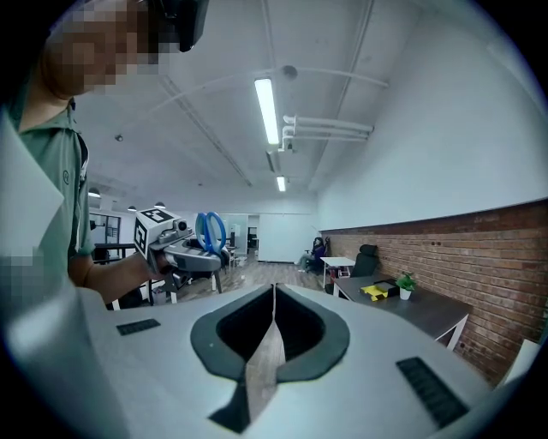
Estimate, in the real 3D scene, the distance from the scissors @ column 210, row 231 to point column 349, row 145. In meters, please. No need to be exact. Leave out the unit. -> 2.87
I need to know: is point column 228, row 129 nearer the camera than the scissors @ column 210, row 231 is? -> no
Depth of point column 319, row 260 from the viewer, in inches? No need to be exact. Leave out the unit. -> 148
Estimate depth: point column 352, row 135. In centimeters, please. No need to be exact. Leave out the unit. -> 152
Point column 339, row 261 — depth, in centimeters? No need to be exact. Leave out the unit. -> 226
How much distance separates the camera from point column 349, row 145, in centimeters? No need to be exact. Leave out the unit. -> 211
